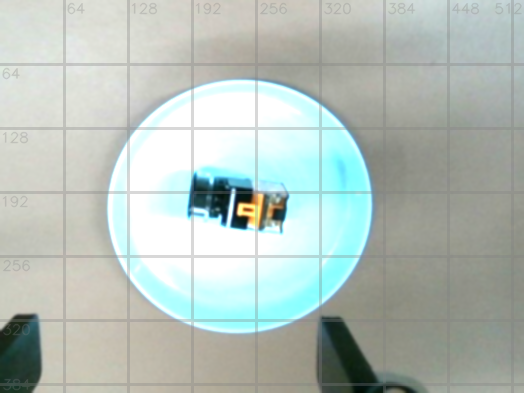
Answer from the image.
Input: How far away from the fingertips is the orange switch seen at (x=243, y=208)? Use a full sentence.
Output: The gap between the jaw tips and the orange switch seen at (x=243, y=208) is about 156 mm.
